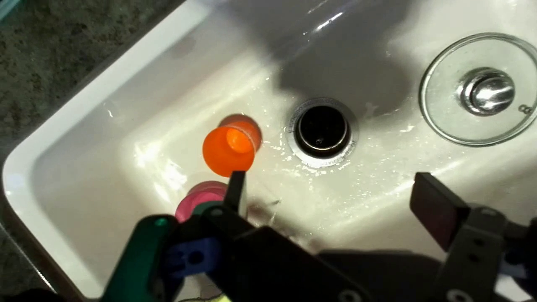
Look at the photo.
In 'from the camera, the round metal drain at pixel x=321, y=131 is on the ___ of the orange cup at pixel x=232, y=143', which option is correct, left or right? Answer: Right.
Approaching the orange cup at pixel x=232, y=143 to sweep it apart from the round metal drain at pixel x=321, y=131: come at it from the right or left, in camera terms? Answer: Right.
